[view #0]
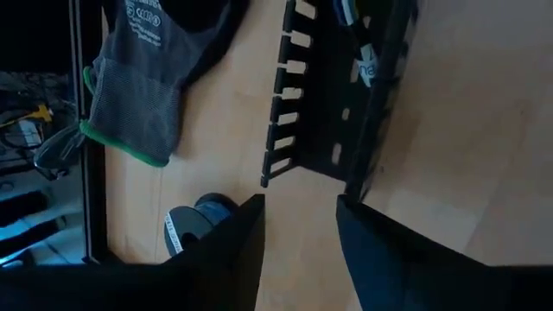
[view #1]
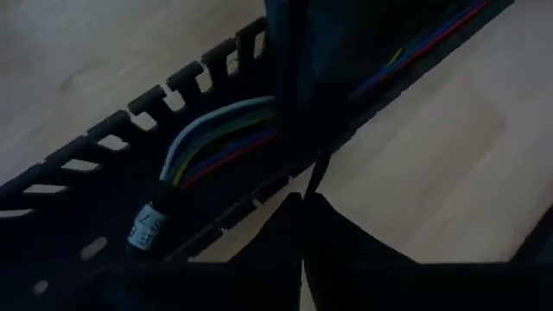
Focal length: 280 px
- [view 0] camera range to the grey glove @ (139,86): 23cm
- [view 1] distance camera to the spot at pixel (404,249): 14cm
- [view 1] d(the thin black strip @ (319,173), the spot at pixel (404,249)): 6cm
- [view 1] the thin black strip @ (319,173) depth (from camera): 14cm
